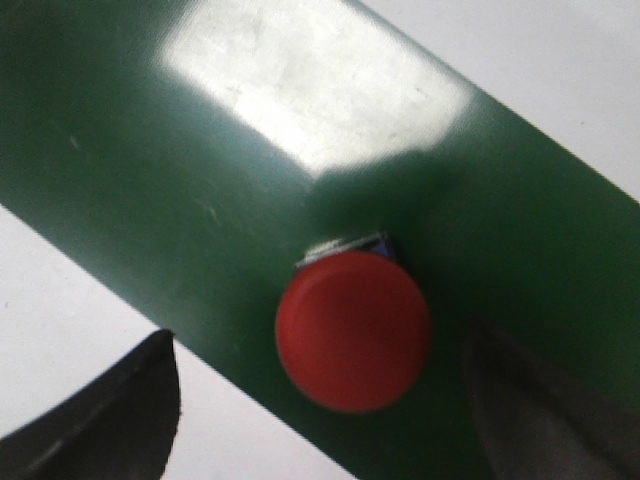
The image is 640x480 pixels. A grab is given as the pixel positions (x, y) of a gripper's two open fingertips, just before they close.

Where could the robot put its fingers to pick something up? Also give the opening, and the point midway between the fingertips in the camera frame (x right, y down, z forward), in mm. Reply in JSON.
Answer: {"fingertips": [[254, 296], [458, 322]], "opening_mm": 66, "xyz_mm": [10, 25, 157]}

